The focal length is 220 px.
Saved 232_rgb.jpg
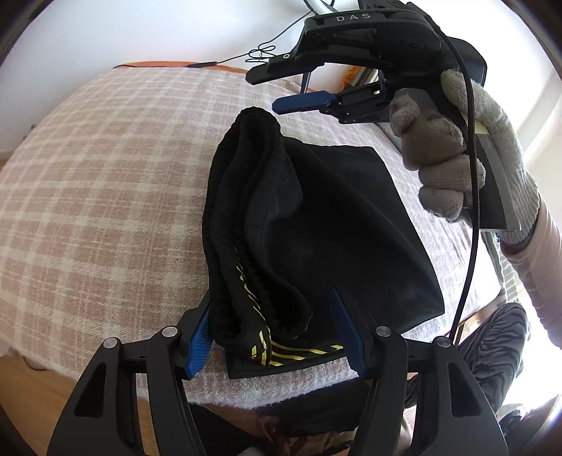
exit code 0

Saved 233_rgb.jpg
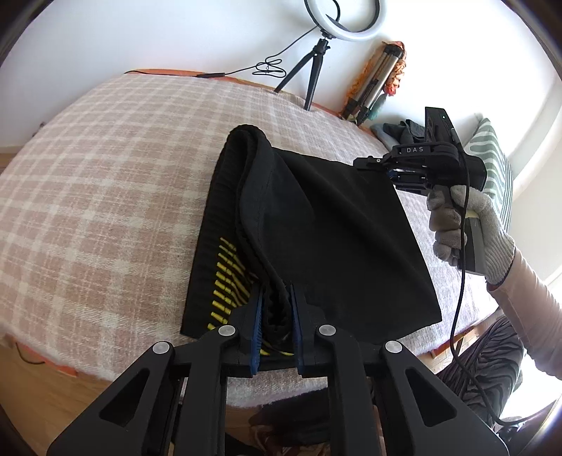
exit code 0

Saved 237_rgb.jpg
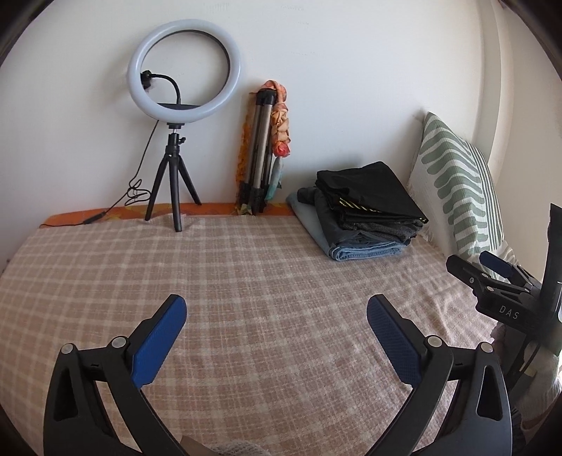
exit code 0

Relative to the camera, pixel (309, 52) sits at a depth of 16 inches.
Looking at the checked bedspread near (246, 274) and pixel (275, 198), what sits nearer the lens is the checked bedspread near (246, 274).
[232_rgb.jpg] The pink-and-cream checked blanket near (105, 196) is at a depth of 5 inches.
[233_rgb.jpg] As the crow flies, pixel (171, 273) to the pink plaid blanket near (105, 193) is 4 inches.
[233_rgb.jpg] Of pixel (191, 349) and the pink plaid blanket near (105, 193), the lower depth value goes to pixel (191, 349).
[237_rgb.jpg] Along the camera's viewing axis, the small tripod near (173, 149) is 15 inches out.
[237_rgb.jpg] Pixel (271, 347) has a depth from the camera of 9 inches.
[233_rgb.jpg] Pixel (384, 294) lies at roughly 7 inches from the camera.
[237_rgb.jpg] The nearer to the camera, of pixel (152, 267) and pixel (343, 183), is pixel (152, 267).
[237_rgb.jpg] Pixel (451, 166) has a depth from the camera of 20 inches.
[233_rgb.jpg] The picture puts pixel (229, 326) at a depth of 3 inches.
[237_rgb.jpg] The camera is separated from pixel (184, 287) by 12 inches.
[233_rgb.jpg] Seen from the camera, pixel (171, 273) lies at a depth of 5 inches.
